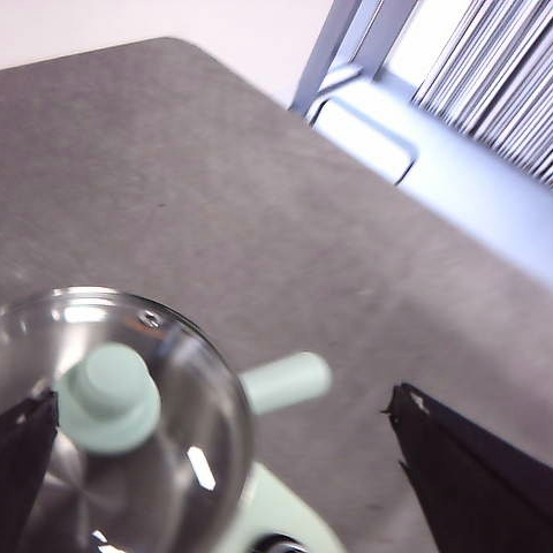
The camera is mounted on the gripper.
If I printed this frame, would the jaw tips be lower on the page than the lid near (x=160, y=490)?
no
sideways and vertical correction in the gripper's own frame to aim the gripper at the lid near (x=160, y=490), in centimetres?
left: 3.2 cm / down: 11.0 cm
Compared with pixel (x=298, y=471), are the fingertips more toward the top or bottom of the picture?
top
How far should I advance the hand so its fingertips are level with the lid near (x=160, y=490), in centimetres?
9.1 cm
